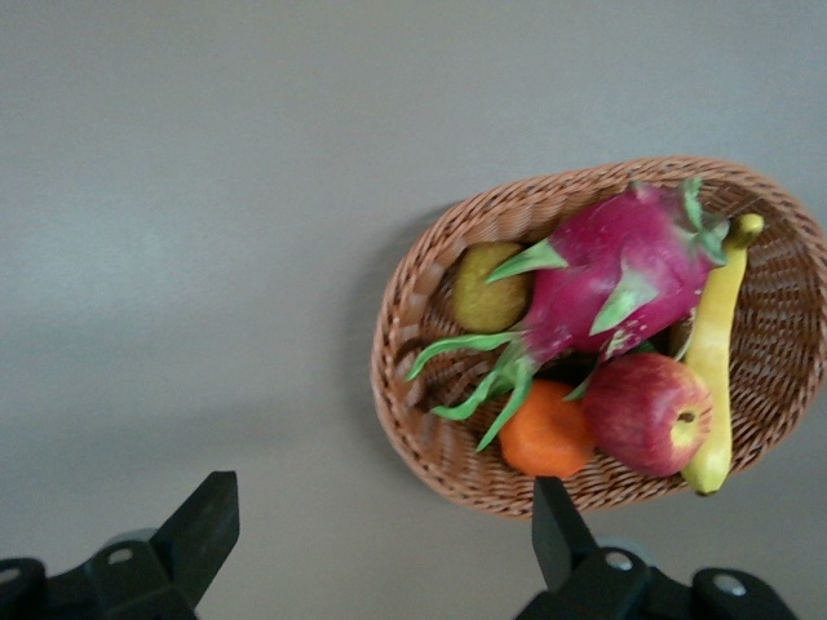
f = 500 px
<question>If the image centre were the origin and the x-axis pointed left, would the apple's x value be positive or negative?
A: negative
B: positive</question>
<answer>A</answer>
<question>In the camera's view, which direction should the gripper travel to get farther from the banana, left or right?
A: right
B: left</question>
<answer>B</answer>
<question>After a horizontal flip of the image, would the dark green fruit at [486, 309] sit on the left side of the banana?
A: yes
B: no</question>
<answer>B</answer>
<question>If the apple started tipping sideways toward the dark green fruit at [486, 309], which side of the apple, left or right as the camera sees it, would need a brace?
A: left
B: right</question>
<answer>A</answer>
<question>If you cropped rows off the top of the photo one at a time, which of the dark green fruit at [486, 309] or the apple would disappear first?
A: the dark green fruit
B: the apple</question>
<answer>A</answer>
